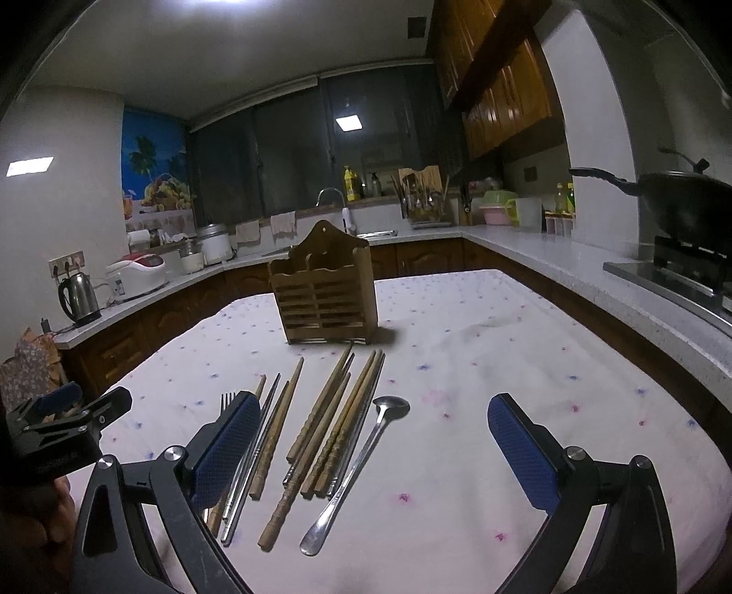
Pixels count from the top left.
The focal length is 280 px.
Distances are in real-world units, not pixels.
Question: How far off is point (362,83) from point (271,93)?
Answer: roughly 0.78 m

Question: So how far away from us is point (547,183) in this picture?
Answer: roughly 1.22 m

Question: So how far away from us is point (362,83) in this picture?
Answer: roughly 1.71 m

Question: What's the distance from my viewpoint to point (483,379)?
Answer: roughly 0.28 m

Question: Estimate the camera's range to point (311,131).
Answer: roughly 1.89 m

